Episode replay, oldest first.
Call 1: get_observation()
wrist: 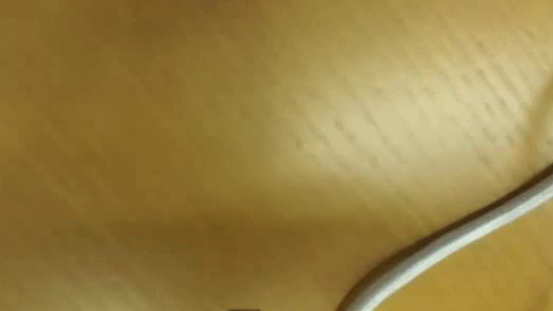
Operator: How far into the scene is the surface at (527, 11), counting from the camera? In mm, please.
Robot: About 228mm.
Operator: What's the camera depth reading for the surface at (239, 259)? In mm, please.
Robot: About 226mm.
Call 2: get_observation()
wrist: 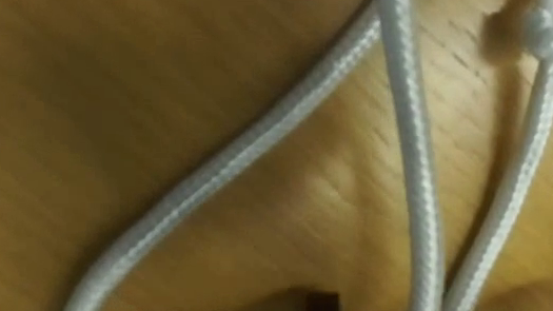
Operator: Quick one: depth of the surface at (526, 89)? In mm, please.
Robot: About 170mm.
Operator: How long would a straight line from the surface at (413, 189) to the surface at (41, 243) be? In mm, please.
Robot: About 79mm.
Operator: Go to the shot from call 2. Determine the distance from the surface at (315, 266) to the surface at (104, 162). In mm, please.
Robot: About 50mm.
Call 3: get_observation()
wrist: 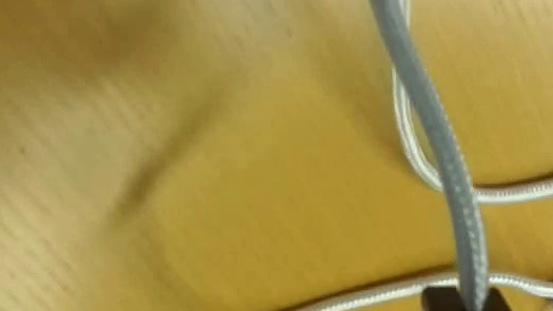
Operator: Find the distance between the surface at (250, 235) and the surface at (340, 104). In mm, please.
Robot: About 57mm.
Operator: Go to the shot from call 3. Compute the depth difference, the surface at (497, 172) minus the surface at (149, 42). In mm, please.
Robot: About 52mm.
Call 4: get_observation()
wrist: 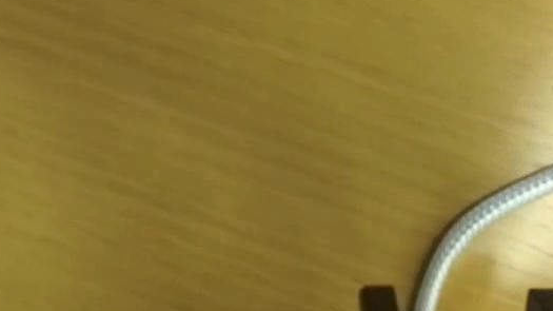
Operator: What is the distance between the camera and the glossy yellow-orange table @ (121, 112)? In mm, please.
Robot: About 221mm.
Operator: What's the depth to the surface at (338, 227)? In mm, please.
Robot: About 212mm.
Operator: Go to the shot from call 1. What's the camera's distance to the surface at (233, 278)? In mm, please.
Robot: About 226mm.
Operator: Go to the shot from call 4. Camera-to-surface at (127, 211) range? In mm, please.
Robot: About 220mm.
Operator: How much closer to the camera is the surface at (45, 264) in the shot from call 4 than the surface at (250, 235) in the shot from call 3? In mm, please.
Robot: 56mm.
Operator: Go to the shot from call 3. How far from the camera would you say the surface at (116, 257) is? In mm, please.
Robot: About 265mm.
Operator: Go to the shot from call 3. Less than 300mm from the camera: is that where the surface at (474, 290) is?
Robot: Yep.
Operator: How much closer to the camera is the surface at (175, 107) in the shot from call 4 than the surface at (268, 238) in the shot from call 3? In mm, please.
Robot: 63mm.
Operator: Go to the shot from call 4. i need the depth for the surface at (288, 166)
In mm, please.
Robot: About 214mm.
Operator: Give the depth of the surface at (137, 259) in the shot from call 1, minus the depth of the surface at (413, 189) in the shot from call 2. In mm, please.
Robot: 58mm.
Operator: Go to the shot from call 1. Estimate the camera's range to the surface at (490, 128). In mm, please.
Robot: About 231mm.
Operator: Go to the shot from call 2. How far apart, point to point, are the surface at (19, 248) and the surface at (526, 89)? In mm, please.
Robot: About 114mm.
